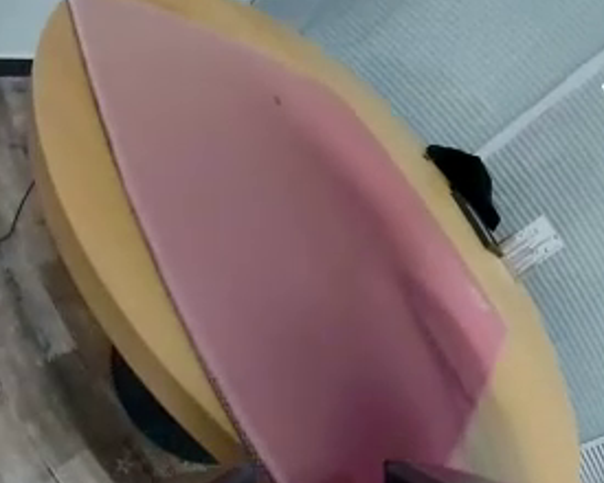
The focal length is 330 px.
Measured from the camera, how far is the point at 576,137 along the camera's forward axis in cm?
76.1

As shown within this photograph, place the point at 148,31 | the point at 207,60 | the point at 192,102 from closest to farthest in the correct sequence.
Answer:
the point at 192,102 → the point at 148,31 → the point at 207,60

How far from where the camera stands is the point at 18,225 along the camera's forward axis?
735mm

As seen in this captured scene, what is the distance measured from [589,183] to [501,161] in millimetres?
259

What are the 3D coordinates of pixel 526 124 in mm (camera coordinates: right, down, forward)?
(622, -357, 830)

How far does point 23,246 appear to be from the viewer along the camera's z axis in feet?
2.325

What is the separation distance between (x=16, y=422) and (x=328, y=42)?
1.367 metres

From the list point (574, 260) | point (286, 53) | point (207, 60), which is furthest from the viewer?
point (574, 260)

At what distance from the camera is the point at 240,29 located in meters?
0.405

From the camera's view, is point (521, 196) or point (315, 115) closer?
point (315, 115)

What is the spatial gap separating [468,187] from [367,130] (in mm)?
424

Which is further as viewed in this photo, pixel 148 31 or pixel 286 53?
pixel 286 53

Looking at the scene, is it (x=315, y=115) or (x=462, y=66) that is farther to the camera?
(x=462, y=66)

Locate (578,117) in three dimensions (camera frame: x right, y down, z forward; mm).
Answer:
(746, -378, 748)

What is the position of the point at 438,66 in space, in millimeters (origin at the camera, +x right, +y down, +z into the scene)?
(399, -542, 935)

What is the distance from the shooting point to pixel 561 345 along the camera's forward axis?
0.844 metres

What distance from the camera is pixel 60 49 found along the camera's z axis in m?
0.164

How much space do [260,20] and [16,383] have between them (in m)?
0.828

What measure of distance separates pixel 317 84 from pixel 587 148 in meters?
0.812

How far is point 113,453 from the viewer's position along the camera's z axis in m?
0.557

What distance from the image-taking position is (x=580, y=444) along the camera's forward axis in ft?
2.657

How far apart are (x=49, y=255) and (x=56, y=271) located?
0.049m

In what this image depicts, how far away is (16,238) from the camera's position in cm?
70.9
